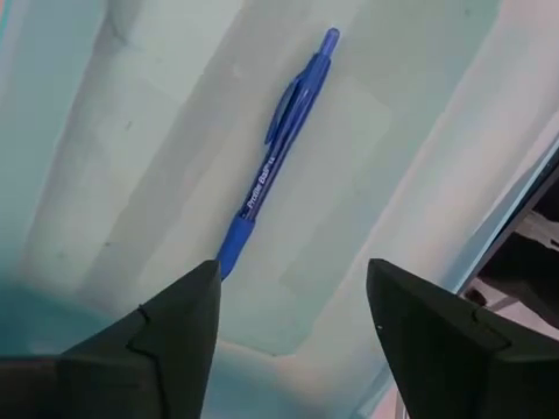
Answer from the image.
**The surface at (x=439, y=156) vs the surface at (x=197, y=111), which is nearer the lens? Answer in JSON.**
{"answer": "surface at (x=197, y=111)"}

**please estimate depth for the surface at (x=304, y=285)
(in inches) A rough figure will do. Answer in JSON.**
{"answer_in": 9}

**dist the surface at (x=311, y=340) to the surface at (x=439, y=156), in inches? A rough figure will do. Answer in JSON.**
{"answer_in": 5}

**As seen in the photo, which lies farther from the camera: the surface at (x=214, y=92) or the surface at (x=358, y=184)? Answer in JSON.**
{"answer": "surface at (x=358, y=184)"}

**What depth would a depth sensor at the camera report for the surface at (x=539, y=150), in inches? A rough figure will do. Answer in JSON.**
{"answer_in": 9}

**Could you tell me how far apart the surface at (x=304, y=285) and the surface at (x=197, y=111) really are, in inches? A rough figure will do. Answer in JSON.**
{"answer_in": 5}

